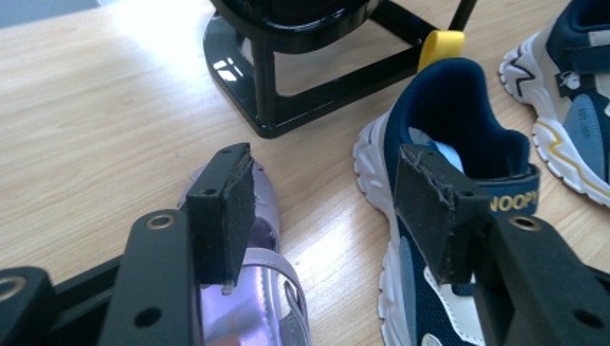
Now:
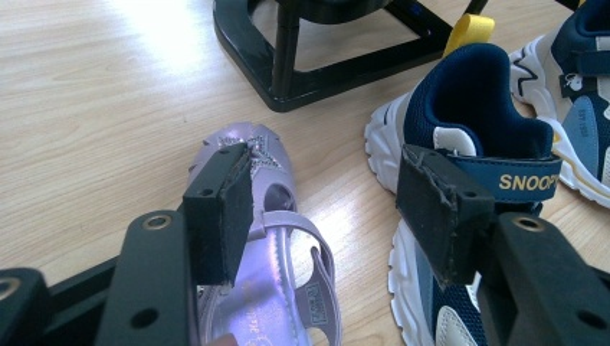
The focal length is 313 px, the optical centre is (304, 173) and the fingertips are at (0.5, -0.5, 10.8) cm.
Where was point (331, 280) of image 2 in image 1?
[304, 319]
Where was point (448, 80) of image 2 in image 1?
[421, 98]
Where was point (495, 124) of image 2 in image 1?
[477, 137]
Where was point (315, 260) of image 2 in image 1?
[290, 300]
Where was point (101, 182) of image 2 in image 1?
[99, 222]
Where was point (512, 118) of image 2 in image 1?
[494, 131]
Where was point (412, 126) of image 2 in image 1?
[390, 147]
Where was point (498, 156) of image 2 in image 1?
[471, 177]
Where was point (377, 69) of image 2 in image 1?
[366, 85]
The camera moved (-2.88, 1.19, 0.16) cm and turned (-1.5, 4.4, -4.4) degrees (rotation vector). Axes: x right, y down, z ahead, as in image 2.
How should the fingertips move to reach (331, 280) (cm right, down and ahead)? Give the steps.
Same point in image 1: (304, 319)
Lens distortion: small
Corrected for the turn = (304, 319) rotated by (1.5, -4.4, 4.4) degrees = (269, 308)
Parallax in x = 269 - 331 = -62 px
Pixels from centre = 269 - 304 = -35 px
Depth = (focal length · move right - pixels from centre · move ahead) / parallax = (313 · (-2.88) - (-35) · 0.16) / (-62) = (-901.44 - (-5.6)) / (-62) = -895.84 / (-62) = 14.4 cm
Right of the camera = (x - centre x) · depth / focal length = (331 - 304) · 14.4 / 313 = 1.2 cm
Down from the camera = (y - centre y) · depth / focal length = (280 - 173) · 14.4 / 313 = 4.9 cm
From the fingertips = (right, down, depth) - fingertips = (1.2, 4.9, 14.4) - (0.5, -0.5, 10.8) = (0.7, 5.4, 3.6) cm
Is that point where the fingertips would close? no
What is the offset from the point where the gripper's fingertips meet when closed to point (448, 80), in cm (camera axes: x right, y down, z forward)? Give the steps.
Same point in image 1: (421, 98)
Lens distortion: small
Corrected for the turn = (421, 98) rotated by (1.5, -4.4, 4.4) degrees = (401, 99)
Parallax in x = 401 - 448 = -47 px
Pixels from centre = 401 - 304 = 97 px
Depth = (focal length · move right - pixels from centre · move ahead) / parallax = (313 · (-2.88) - 97 · 0.16) / (-47) = (-901.44 - 15.52) / (-47) = -916.96 / (-47) = 19.5 cm
Right of the camera = (x - centre x) · depth / focal length = (448 - 304) · 19.5 / 313 = 9.0 cm
Down from the camera = (y - centre y) · depth / focal length = (80 - 173) · 19.5 / 313 = -5.8 cm
From the fingertips = (right, down, depth) - fingertips = (9.0, -5.8, 19.5) - (0.5, -0.5, 10.8) = (8.5, -5.3, 8.7) cm
Is that point where the fingertips would close? no
